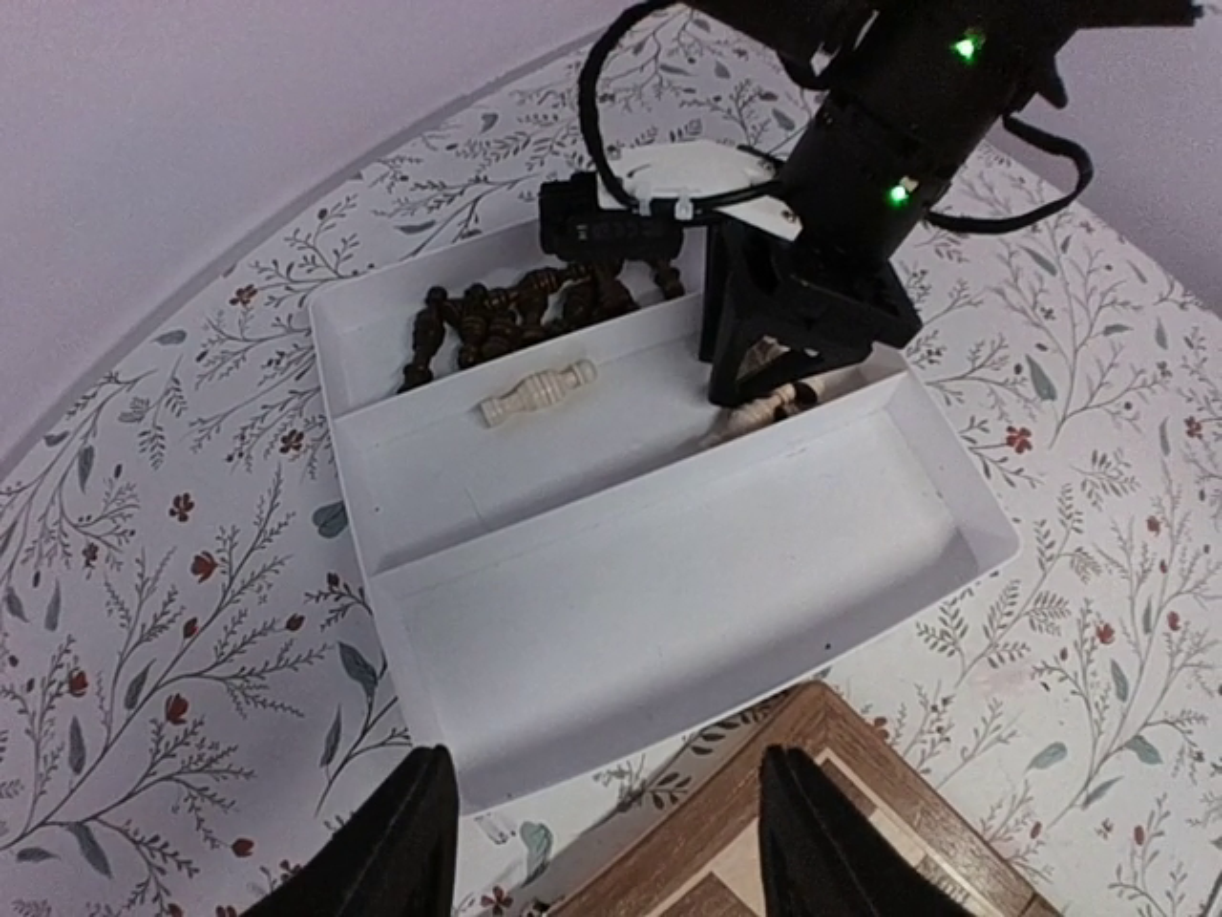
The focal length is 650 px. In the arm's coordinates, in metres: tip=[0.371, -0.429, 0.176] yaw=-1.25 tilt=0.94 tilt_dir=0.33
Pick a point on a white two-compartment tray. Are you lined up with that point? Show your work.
White two-compartment tray: at (592, 583)
Where the gripper would land if lowered vertically: (611, 776)
Gap right in the image ≈ -0.008 m
Gap up in the image ≈ 0.083 m
Image right, in the arm's axes = (cos(yaw), sin(yaw)) = (cos(-1.25), sin(-1.25)) = (0.315, -0.949)
Image up, in the arm's axes = (-sin(yaw), cos(yaw)) = (0.949, 0.315)
Move = gap right · image right + gap up · image up = -0.008 · (0.315, -0.949) + 0.083 · (0.949, 0.315) = (0.076, 0.034) m
Goal = tip + move = (0.371, -0.429) + (0.076, 0.034) = (0.447, -0.395) m
Length of the move = √(0.076² + 0.034²) = 0.083 m
Lined up (within 0.02 m)? 0.083 ≥ 0.02, so no
